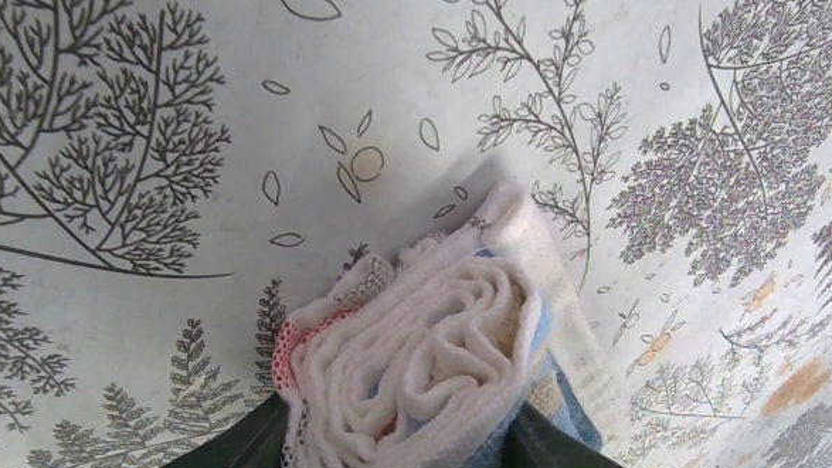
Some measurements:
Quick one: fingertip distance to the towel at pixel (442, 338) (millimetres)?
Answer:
34 millimetres.
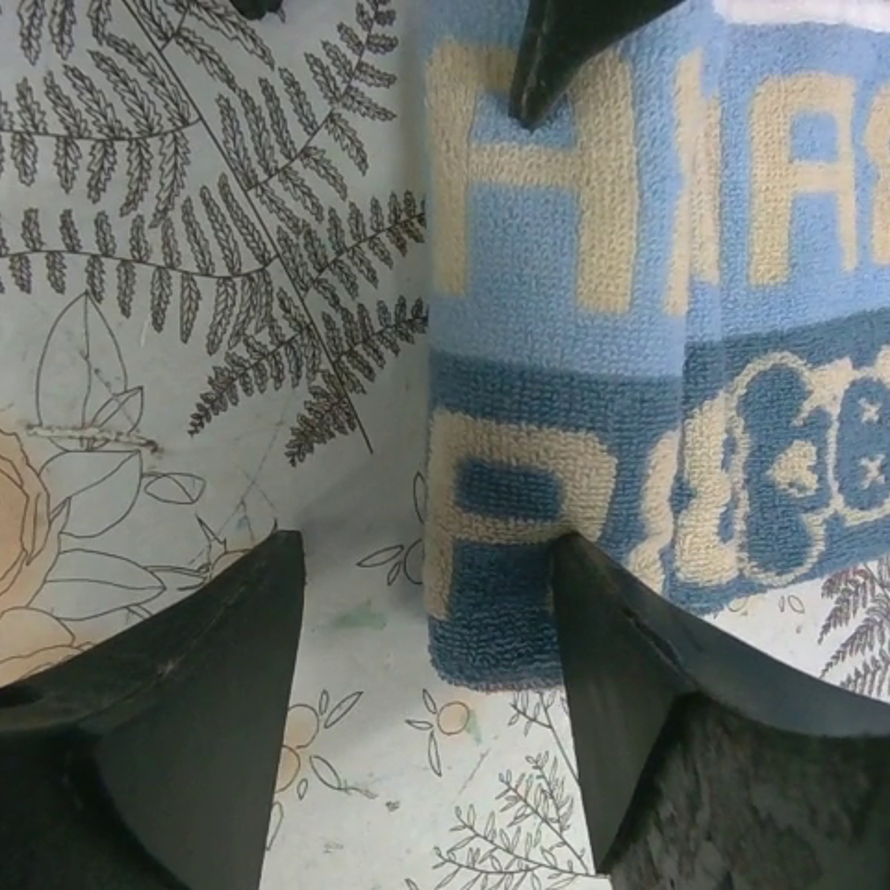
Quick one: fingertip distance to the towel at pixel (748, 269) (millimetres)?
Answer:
90 millimetres.
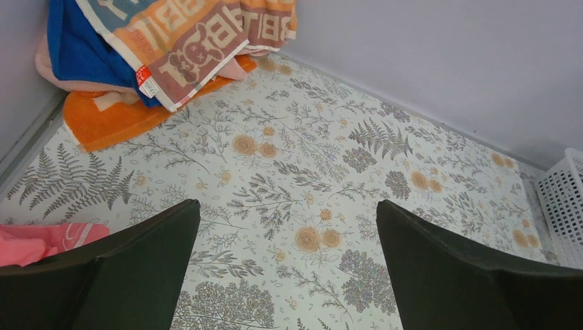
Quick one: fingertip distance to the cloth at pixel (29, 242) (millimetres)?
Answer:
278 millimetres.
